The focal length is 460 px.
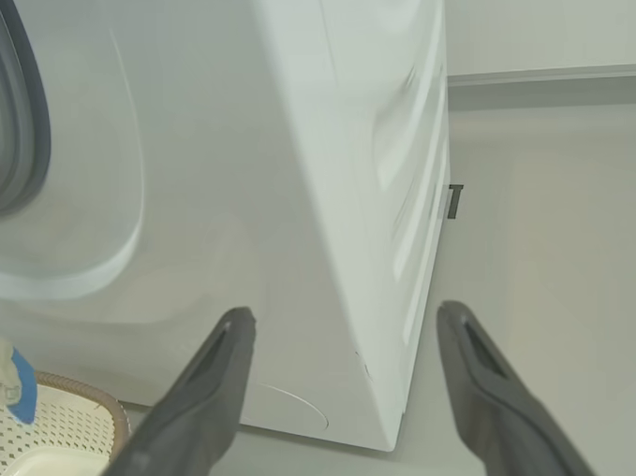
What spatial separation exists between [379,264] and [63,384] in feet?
1.02

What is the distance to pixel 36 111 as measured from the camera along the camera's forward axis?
9.92 inches

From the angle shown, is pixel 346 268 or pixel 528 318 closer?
pixel 346 268

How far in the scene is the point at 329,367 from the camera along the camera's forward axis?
1.076 ft

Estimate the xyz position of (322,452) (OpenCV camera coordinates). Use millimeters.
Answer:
(4, 219, 460)

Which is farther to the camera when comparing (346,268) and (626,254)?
(626,254)

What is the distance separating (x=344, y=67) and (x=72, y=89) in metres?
0.13

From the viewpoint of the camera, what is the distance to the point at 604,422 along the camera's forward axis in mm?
412

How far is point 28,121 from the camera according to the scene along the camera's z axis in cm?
25.6

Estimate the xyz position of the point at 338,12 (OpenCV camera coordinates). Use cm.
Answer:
(1.0, -10.8, 22.5)

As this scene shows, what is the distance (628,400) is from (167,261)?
1.443 feet

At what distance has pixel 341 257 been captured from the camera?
25.6 cm

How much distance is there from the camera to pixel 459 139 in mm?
809

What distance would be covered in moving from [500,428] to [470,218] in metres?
0.62

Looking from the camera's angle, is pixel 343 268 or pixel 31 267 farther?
pixel 31 267

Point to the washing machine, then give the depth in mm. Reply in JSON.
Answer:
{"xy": [273, 156], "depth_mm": 200}

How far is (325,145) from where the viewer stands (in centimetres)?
22.5

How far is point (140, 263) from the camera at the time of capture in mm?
296
